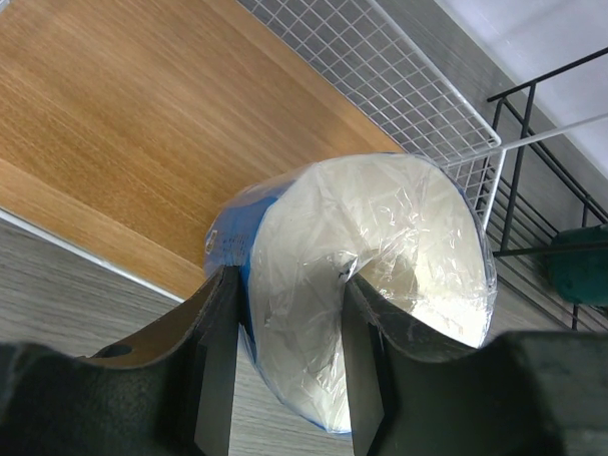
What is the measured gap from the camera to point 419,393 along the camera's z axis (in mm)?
63

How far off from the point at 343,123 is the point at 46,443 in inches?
11.37

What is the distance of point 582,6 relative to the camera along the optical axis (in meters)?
0.405

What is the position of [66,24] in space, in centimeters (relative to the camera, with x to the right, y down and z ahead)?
(-12.8, -11.0, 21.0)

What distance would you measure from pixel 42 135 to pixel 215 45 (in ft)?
0.394

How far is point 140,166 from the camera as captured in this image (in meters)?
0.221

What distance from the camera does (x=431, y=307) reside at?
0.158m

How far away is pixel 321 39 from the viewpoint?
317 millimetres

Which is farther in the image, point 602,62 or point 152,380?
point 602,62

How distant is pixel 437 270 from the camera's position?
0.159m

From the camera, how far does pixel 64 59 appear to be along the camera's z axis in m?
0.207

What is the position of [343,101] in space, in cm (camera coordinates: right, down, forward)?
(3.1, -9.9, 30.8)

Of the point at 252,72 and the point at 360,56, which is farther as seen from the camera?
the point at 360,56

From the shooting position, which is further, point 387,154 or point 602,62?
point 602,62

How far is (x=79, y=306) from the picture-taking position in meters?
0.204

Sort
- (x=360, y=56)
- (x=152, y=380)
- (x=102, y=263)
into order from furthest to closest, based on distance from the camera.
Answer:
(x=360, y=56) → (x=102, y=263) → (x=152, y=380)

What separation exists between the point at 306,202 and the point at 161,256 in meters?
0.118

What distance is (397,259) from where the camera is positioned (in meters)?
0.151

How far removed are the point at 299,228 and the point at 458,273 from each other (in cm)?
7.2

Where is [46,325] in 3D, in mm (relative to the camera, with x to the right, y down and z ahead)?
(-130, 49, 195)

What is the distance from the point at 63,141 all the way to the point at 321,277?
0.158m

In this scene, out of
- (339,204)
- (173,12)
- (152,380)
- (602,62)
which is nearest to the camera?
(152,380)

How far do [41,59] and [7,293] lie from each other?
120 millimetres
